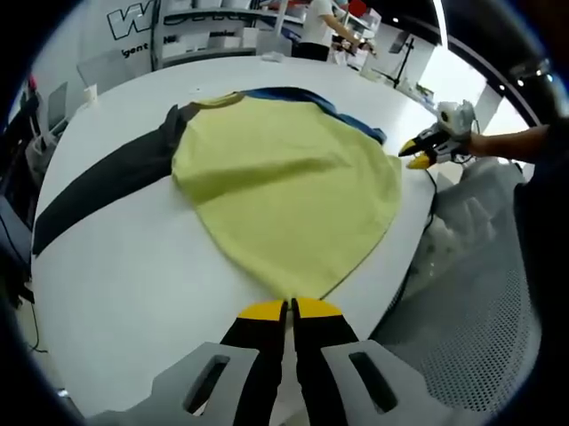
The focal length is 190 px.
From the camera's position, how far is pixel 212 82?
0.436m

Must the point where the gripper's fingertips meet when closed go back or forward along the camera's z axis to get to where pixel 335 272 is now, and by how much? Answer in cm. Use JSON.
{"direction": "forward", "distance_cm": 4.6}

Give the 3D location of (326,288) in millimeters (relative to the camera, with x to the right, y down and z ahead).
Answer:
(35, 69, 159)

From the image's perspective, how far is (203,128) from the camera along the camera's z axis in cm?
26.4

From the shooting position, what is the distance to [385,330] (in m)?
0.143

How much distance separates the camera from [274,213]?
0.646 feet

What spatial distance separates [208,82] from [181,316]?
0.594m

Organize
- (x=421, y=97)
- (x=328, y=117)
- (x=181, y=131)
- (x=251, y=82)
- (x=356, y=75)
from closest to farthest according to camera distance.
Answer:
(x=181, y=131) → (x=328, y=117) → (x=251, y=82) → (x=356, y=75) → (x=421, y=97)

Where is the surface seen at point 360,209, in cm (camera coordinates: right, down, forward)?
(9.1, -0.5, 22.6)

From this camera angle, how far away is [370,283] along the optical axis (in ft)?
0.563

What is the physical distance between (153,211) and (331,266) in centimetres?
19.6

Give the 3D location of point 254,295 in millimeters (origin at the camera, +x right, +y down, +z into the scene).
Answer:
(-28, 69, 146)

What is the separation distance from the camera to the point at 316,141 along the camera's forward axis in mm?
294

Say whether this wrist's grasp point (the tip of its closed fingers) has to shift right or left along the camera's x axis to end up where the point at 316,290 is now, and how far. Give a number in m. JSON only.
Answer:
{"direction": "right", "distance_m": 0.027}

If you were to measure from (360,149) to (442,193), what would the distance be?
21.2cm

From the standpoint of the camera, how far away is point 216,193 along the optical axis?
19.5 centimetres

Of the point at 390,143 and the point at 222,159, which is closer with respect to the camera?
the point at 222,159

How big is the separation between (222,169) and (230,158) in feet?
0.122

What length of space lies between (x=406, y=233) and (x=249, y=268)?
0.209 metres

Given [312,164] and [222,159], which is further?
[312,164]

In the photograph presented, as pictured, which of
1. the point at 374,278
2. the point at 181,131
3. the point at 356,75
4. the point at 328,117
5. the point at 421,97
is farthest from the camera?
the point at 421,97

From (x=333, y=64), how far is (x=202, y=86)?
1.515 metres

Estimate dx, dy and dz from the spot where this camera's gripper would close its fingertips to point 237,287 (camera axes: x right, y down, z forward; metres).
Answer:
(-0.040, 0.012, 0.023)

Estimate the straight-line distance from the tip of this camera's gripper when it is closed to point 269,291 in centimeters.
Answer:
3.3

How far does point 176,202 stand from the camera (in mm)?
181

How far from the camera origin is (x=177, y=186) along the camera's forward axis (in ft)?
0.635

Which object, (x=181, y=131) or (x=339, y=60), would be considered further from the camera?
(x=339, y=60)
